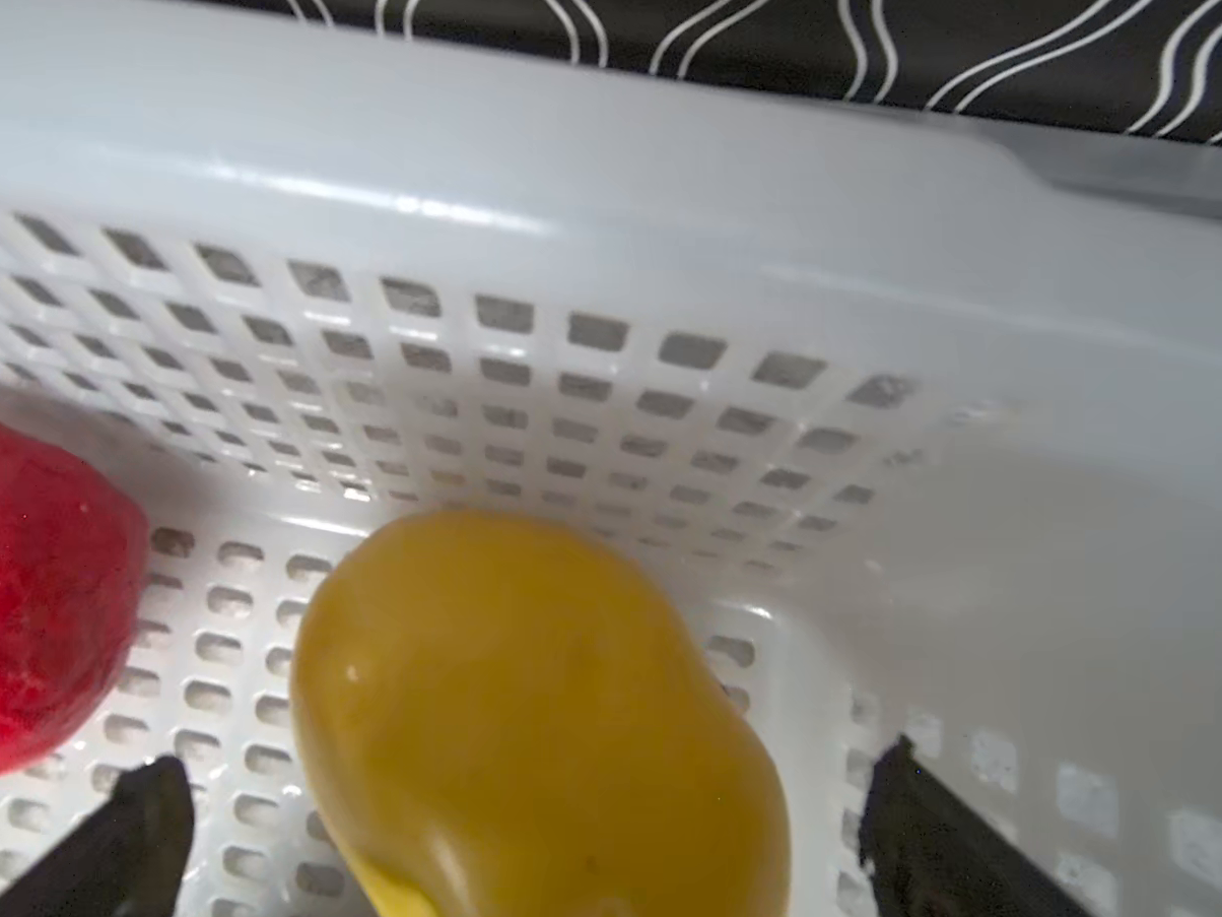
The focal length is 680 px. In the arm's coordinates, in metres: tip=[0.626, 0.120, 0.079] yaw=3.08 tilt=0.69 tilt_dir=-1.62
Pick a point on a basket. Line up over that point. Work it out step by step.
Basket: pixel (1069, 485)
Spot straight below the gripper: (523, 788)
Offset right in the picture: about 0.063 m
Offset up in the picture: about 0.037 m
Picture right, in the arm's axes = (cos(yaw), sin(yaw)) = (cos(3.08), sin(3.08)) = (-0.998, 0.062)
Picture up, in the arm's axes = (-sin(yaw), cos(yaw)) = (-0.062, -0.998)
Move = offset right * picture right + offset up * picture up = 0.063 * (-0.998, 0.062) + 0.037 * (-0.062, -0.998) = (-0.065, -0.033) m
Goal = tip + move = (0.626, 0.120) + (-0.065, -0.033) = (0.561, 0.087) m
Distance to move = sqrt((-0.065)^2 + (-0.033)^2) = 0.073 m
Lined up before the move (within 0.02 m)? 0.073 >= 0.02, so no
